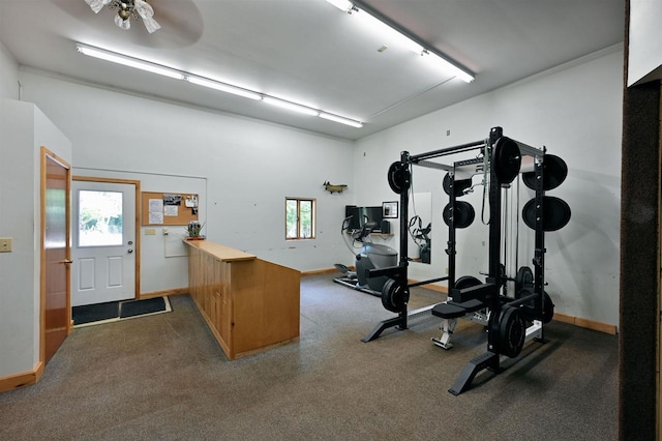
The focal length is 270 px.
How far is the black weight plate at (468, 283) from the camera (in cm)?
383.6
